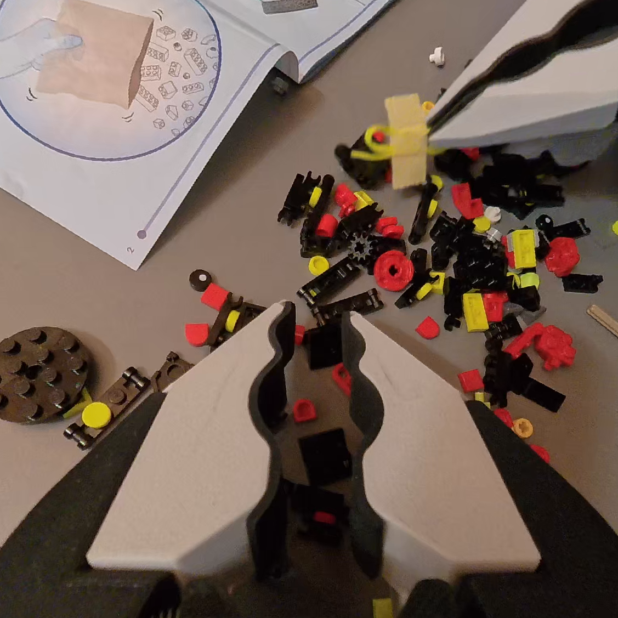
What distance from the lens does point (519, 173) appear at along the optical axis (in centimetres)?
21.6

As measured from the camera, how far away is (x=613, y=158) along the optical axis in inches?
9.57

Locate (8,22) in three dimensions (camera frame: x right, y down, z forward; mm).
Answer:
(-109, -103, 182)

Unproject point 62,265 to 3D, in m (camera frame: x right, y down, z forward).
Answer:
(-0.085, -0.013, 0.161)

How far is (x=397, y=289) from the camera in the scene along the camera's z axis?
0.18 metres

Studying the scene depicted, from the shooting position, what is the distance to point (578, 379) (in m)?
0.18

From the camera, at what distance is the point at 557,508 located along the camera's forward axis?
6.7 cm

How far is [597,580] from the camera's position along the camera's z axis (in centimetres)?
5.6

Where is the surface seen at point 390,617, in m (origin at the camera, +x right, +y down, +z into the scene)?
(0.027, 0.099, 0.128)

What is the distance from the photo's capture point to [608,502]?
0.16 m

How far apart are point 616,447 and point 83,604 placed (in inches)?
7.74

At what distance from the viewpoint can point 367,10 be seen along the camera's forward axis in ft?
0.80

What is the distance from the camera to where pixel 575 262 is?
0.19 m

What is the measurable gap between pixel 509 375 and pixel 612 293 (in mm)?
81
